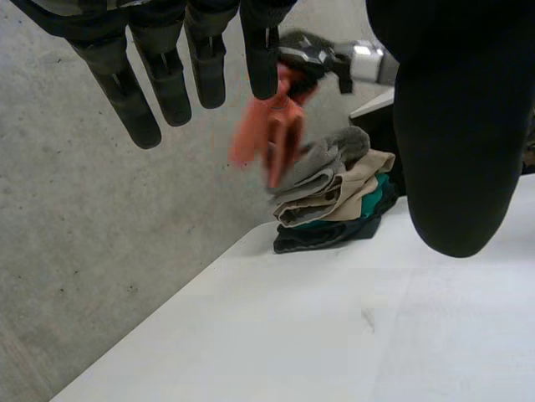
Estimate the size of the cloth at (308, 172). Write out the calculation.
Physical size: about 24.2 cm
Edges: (272, 202), (362, 130)
Size in pixels = sqrt((362 - 272)^2 + (202 - 130)^2) = 115 px
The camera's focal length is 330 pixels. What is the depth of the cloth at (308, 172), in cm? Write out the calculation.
Depth = focal length * physical size / size in pixels = 330 * 24.2 / 115 = 69.4 cm
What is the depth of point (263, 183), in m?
1.118
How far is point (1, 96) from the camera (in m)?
0.588
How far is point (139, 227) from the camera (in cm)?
74.8
